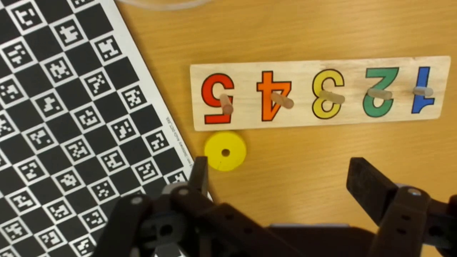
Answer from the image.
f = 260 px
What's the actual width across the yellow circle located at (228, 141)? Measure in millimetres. 37 mm
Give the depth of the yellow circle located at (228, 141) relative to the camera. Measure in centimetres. 22.3 cm
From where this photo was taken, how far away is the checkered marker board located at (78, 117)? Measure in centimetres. 20.7 cm
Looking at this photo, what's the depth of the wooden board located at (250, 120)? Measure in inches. 8.6 in
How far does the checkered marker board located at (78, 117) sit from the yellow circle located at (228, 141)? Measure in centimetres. 12.1 cm
